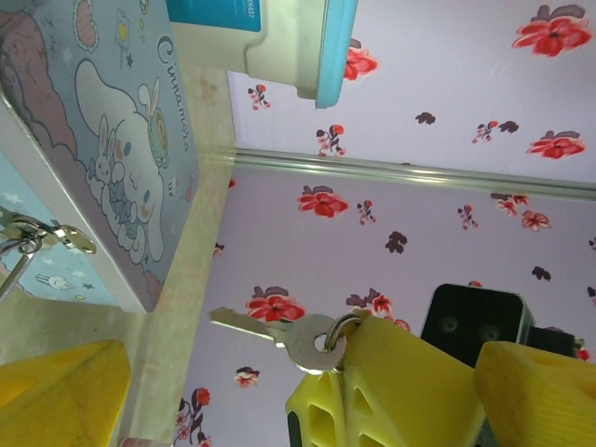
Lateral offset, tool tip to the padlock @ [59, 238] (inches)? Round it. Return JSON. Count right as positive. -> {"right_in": -4}
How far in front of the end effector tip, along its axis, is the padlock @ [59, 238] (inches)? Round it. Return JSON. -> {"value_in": 3}
